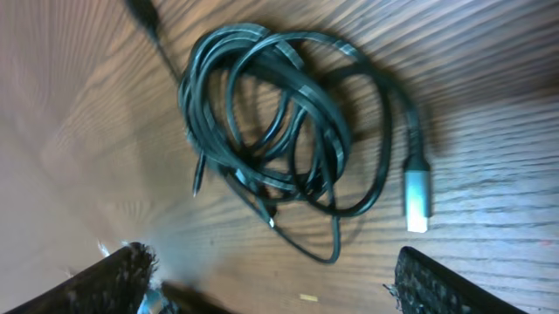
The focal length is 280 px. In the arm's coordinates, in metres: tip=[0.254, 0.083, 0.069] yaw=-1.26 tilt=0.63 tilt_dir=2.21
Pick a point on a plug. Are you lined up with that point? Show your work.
Plug: pixel (416, 165)
Where the gripper would land if lowered straight down: (365, 149)
Error right in the picture: about 0.028 m
Error up in the picture: about 0.017 m (measured in the arm's xy plane; from this camera angle, the point appears below the landing spot)
Picture right, in the arm's axes = (cos(yaw), sin(yaw)) = (cos(-1.26), sin(-1.26)) = (0.306, -0.952)
Picture up, in the arm's axes = (-sin(yaw), cos(yaw)) = (0.952, 0.306)
Move = error right * picture right + error up * picture up = 0.028 * (0.306, -0.952) + 0.017 * (0.952, 0.306) = (0.025, -0.021) m
Goal = tip + move = (0.254, 0.083) + (0.025, -0.021) = (0.279, 0.062) m
Distance to move = sqrt(0.025^2 + (-0.021)^2) = 0.033 m
Lined up (within 0.02 m)? 0.033 >= 0.02, so no
